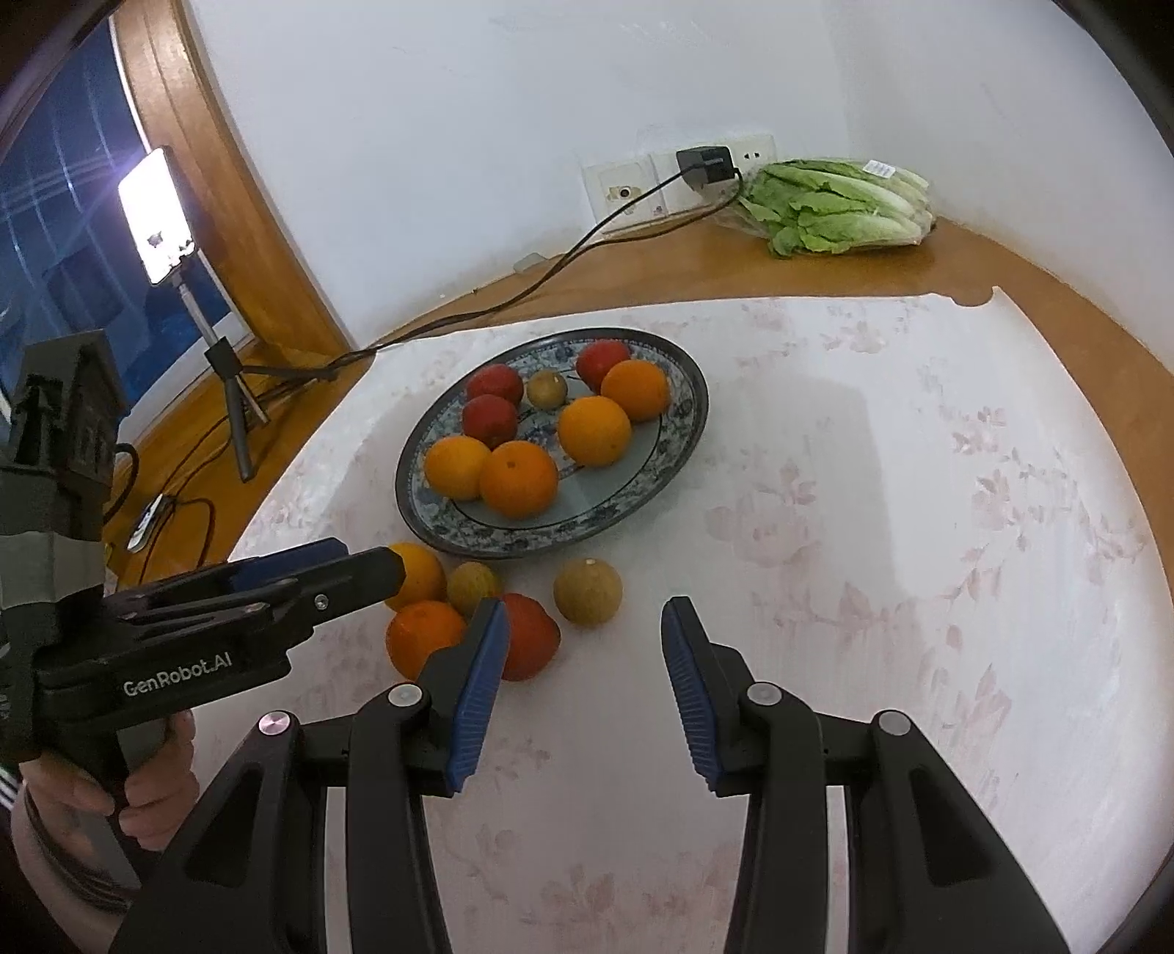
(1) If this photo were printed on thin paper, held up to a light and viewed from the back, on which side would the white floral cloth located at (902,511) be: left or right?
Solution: Left.
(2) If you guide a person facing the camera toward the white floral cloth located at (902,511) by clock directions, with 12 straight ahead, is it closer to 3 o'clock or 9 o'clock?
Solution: 9 o'clock.
